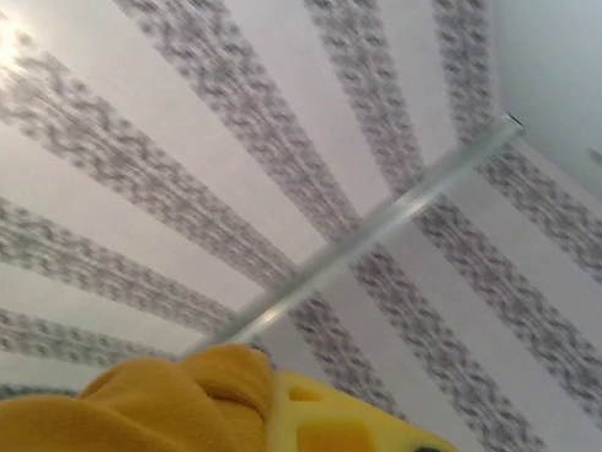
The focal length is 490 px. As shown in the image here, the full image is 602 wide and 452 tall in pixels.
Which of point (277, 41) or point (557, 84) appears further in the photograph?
point (557, 84)

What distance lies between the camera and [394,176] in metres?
0.80

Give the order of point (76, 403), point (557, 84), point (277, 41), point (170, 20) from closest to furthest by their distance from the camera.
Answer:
point (76, 403) < point (170, 20) < point (277, 41) < point (557, 84)

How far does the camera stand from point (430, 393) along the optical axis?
74.3 centimetres

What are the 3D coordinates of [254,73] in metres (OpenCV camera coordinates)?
(-0.048, -0.155, 0.486)

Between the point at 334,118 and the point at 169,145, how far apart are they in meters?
0.22

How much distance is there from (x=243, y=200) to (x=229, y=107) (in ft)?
0.51

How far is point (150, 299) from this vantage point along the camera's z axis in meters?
0.68

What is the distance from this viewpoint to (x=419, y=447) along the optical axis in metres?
0.07

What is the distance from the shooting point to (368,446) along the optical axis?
0.07 meters

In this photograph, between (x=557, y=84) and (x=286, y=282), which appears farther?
(x=286, y=282)

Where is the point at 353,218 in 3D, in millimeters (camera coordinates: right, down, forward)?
(88, -13, 832)

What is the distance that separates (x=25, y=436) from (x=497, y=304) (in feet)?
2.53

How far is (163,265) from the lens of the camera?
637 mm

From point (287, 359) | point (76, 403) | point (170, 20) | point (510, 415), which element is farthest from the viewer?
point (287, 359)

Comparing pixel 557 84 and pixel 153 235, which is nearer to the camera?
pixel 153 235

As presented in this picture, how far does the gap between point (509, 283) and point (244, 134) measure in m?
0.47

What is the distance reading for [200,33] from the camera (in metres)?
0.42

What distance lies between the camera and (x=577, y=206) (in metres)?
0.76

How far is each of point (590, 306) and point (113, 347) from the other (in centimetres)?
69.4

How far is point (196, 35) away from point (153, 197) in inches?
7.65

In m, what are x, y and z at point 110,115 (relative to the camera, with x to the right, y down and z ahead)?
(-0.174, -0.101, 0.425)

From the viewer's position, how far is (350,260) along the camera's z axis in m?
0.85
